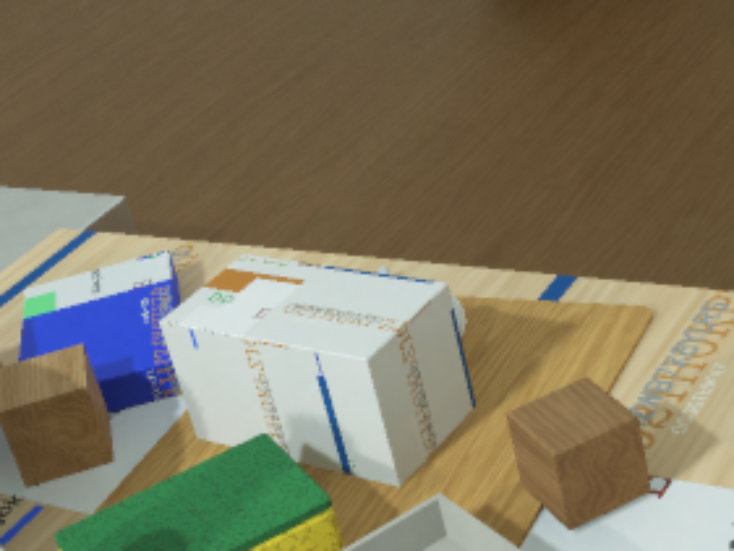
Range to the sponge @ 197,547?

70.5 cm

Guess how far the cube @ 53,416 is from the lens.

83.4 cm

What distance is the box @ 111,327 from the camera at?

93.9 cm

